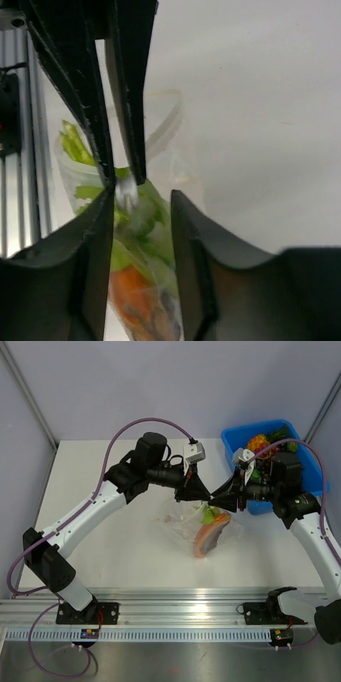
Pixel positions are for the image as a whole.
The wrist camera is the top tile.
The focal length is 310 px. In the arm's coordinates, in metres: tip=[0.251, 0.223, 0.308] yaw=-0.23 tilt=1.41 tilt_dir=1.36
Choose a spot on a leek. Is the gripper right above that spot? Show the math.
Leek: at (77, 151)
Where the gripper would land: (142, 196)
Offset right in the picture ≈ -0.035 m
Offset up in the picture ≈ 0.029 m
Picture right, in the arm's axes = (cos(yaw), sin(yaw)) = (cos(-0.23), sin(-0.23)) = (0.974, -0.228)
Picture up, in the arm's axes = (-sin(yaw), cos(yaw)) = (0.228, 0.974)
Move = offset right · picture right + offset up · picture up = -0.035 · (0.974, -0.228) + 0.029 · (0.228, 0.974) = (-0.027, 0.036) m
Target = tip + move = (0.251, 0.223) + (-0.027, 0.036) = (0.224, 0.259) m
Length of the move = √((-0.027)² + 0.036²) = 0.045 m
Lined up (within 0.02 m)? 0.045 ≥ 0.02, so no
